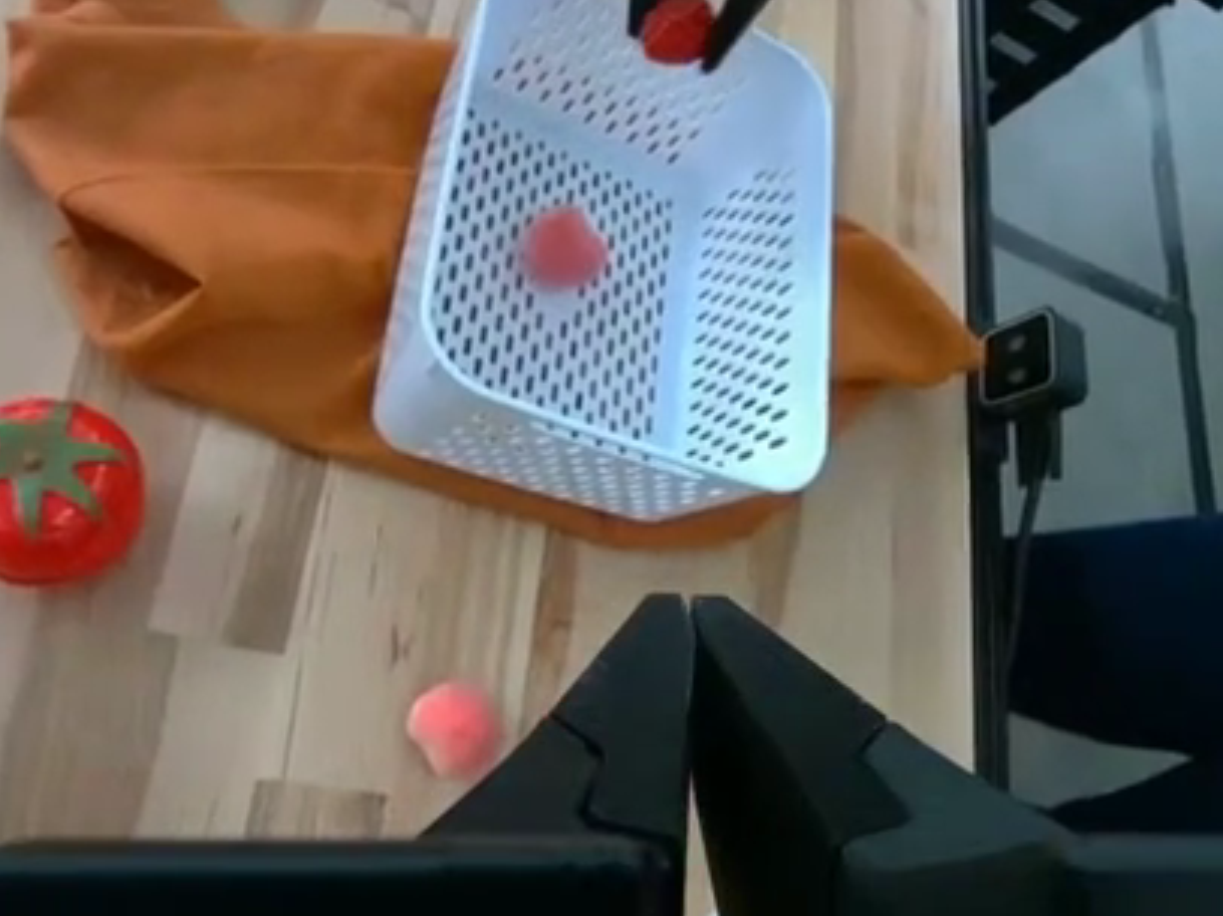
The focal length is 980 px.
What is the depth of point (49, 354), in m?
0.322
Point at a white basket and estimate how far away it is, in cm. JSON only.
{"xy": [625, 396], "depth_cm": 41.2}
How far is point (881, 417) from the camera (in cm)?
49.0
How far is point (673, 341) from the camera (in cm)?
43.3
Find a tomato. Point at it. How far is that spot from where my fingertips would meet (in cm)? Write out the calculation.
Where the fingertips would meet: at (705, 646), depth ≈ 11.0 cm
Tomato: at (43, 483), depth ≈ 26.8 cm
Forward = object depth − fingertip depth = 26.8 − 11.0 = 15.8 cm
Right of the fingertips ≈ -16.8 cm
Down from the fingertips ≈ -1.7 cm
Straight-line distance = √(forward² + right² + down²) = √(15.8² + (-16.8)² + (-1.7)²) = 23.1 cm
